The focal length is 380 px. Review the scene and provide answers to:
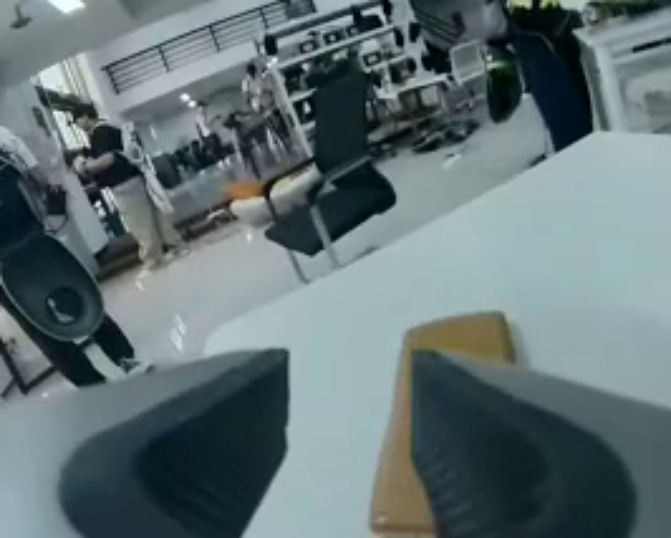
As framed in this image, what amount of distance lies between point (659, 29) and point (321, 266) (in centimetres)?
207.1

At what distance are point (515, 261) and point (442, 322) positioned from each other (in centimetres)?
10.6

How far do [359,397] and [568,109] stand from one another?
1765 mm

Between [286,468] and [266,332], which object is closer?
[286,468]

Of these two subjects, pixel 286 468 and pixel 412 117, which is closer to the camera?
pixel 286 468

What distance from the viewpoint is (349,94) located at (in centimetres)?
153.1

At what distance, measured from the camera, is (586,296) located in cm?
25.4

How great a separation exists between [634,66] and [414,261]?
168.7 centimetres

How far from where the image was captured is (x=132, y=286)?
349.5 cm

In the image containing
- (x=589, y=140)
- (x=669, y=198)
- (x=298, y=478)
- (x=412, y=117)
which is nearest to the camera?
(x=298, y=478)

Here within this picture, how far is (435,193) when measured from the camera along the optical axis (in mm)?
2604

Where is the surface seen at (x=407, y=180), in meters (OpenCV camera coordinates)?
(0.600, -0.717, 3.066)

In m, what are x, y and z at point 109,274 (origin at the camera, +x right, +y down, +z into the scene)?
(-2.603, 0.160, 4.177)

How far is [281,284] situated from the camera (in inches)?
93.27

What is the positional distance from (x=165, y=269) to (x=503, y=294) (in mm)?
3705

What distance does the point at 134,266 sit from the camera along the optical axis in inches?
160.32

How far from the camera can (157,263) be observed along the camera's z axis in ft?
12.527

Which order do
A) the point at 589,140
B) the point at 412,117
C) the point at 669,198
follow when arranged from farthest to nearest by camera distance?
the point at 412,117
the point at 589,140
the point at 669,198

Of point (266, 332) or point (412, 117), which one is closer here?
point (266, 332)

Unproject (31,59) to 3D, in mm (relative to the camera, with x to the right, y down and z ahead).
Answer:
(-3693, -2220, 3385)

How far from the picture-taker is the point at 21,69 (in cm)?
341.4

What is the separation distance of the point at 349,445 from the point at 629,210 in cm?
31.6

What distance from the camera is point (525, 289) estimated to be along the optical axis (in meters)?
0.295
